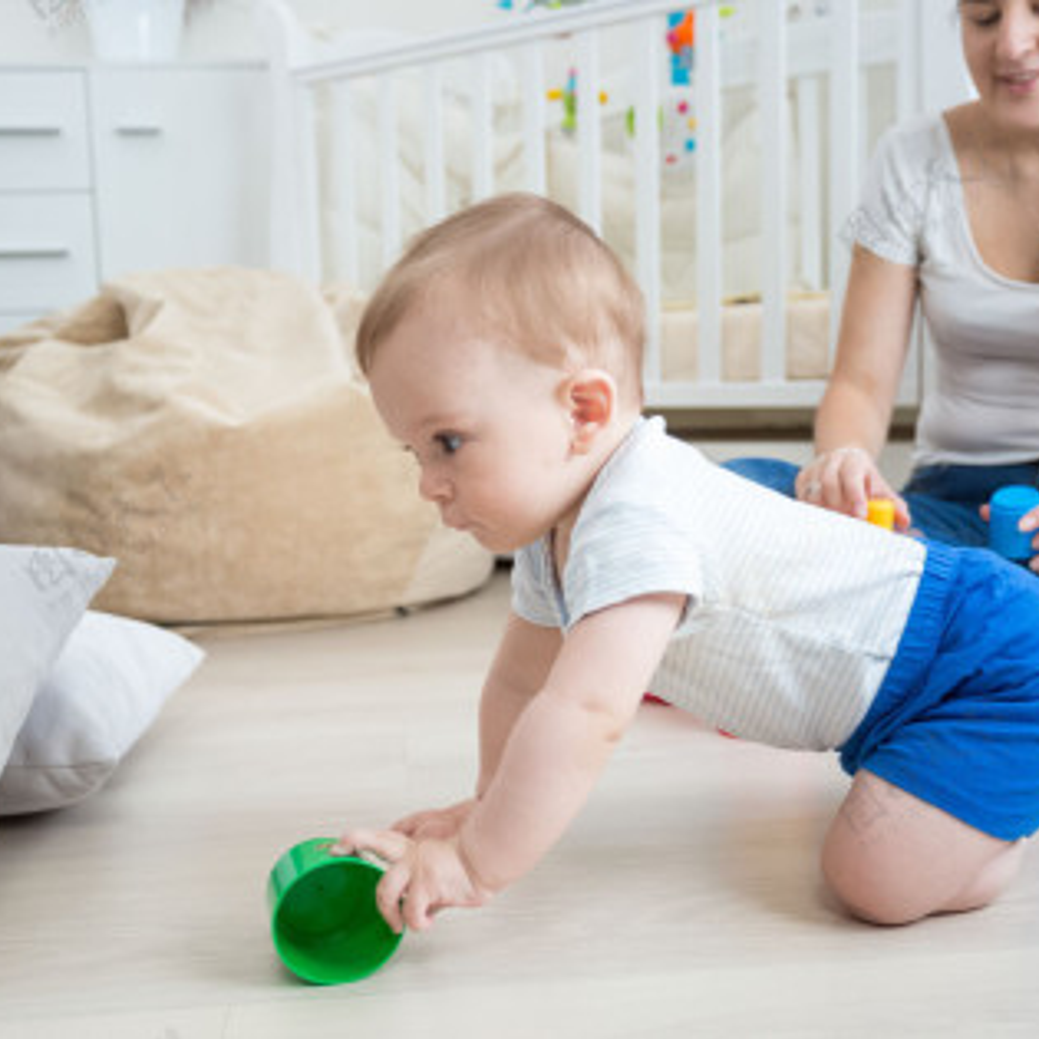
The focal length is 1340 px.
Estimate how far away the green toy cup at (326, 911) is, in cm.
71.7
